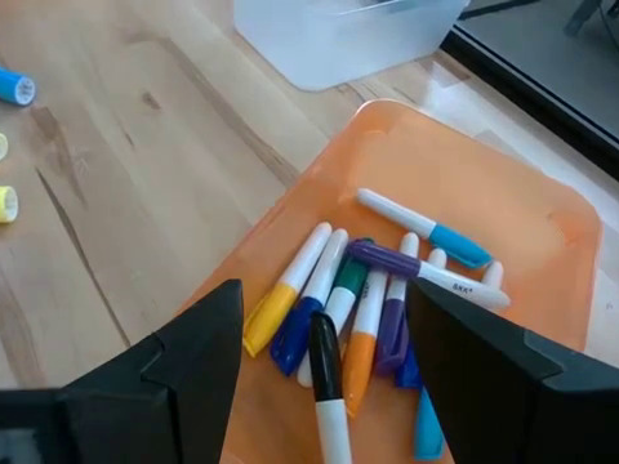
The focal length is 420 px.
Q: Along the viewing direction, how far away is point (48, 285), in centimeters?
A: 20 centimeters
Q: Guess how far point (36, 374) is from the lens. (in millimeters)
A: 176 millimeters
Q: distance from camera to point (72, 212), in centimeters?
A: 23 centimeters
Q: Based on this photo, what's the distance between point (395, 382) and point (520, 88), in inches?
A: 12 inches
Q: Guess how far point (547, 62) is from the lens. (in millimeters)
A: 2145 millimeters
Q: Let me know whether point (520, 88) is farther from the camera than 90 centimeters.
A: No
